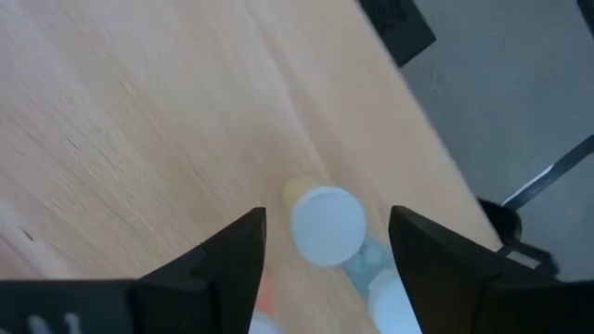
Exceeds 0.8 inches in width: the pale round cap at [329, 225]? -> Yes
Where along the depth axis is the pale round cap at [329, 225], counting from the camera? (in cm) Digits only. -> 12.8
